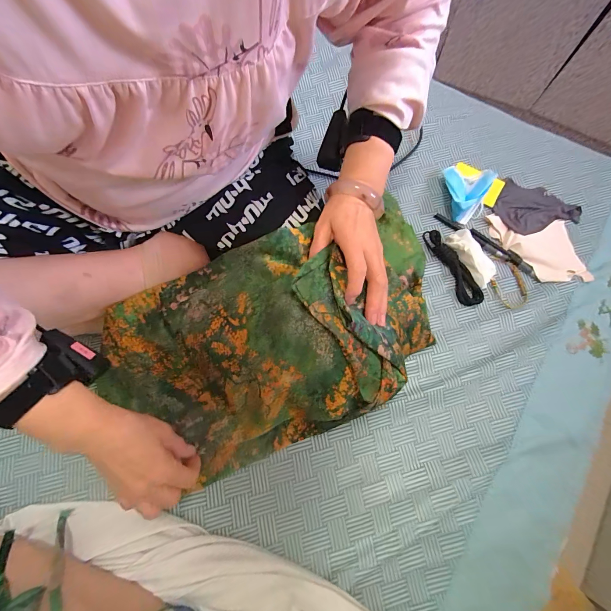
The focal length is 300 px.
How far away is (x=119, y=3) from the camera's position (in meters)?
0.186

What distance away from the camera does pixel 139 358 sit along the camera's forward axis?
0.404 meters

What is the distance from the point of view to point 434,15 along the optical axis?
31.0 cm

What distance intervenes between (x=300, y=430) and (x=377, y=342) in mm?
181

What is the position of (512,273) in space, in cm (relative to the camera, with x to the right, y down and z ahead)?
(34.0, -5.2, 49.8)

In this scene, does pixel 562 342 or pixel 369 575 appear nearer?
pixel 369 575

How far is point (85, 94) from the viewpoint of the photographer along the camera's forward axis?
22.0cm

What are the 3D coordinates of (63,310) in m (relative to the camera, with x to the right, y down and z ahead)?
(-0.296, 0.007, 0.371)

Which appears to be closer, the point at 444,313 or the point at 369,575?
the point at 369,575

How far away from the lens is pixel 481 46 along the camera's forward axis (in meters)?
0.949

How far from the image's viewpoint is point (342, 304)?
330 mm

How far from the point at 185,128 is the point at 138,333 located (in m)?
0.261

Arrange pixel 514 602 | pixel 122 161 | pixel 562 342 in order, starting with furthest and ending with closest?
pixel 562 342 → pixel 514 602 → pixel 122 161

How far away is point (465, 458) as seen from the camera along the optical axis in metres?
0.422

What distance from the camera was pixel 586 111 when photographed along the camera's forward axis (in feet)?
3.057

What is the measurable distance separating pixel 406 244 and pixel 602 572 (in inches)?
39.02

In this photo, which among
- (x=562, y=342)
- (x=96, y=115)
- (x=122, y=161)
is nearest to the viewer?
(x=96, y=115)

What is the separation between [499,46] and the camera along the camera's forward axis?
93.1 centimetres

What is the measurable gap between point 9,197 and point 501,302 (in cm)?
70.0

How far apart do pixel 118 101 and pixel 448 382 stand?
0.503m

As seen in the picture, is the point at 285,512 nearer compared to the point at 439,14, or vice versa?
the point at 439,14

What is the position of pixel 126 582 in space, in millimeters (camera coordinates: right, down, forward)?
(-207, 321, 351)

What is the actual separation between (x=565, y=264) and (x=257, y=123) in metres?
0.525
